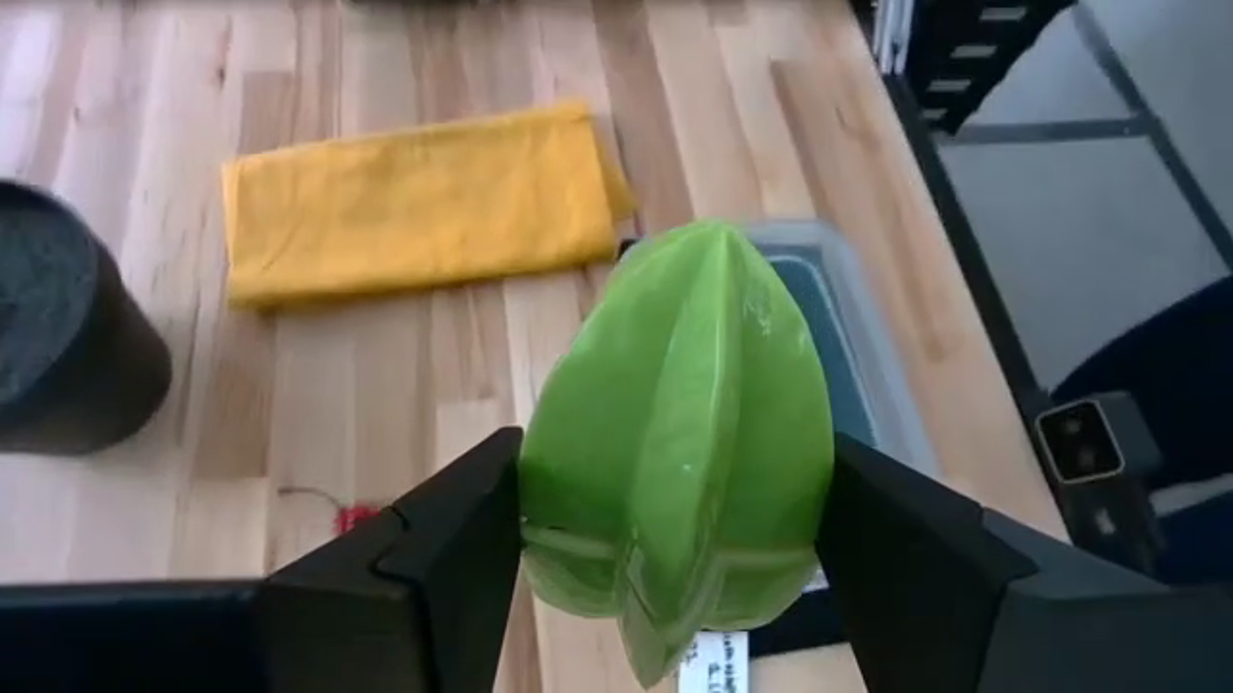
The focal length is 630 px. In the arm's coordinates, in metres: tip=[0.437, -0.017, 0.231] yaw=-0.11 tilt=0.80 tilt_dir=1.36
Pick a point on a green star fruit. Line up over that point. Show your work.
Green star fruit: at (679, 441)
Going straight down, the gripper lands at: (678, 461)
Offset right in the picture: about -0.005 m
Offset up in the picture: about -0.005 m, ignoring height (the point only appears above the landing spot because of the viewpoint)
Picture right, in the arm's axes = (cos(yaw), sin(yaw)) = (cos(-0.11), sin(-0.11)) = (0.994, -0.110)
Picture up, in the arm's axes = (-sin(yaw), cos(yaw)) = (0.110, 0.994)
Move = offset right * picture right + offset up * picture up = -0.005 * (0.994, -0.110) + (-0.005) * (0.110, 0.994) = (-0.006, -0.004) m
Target = tip + move = (0.437, -0.017) + (-0.006, -0.004) = (0.431, -0.021) m
Distance to move = sqrt((-0.006)^2 + (-0.004)^2) = 0.007 m
Lined up already (within 0.02 m)? 0.007 < 0.02, so yes
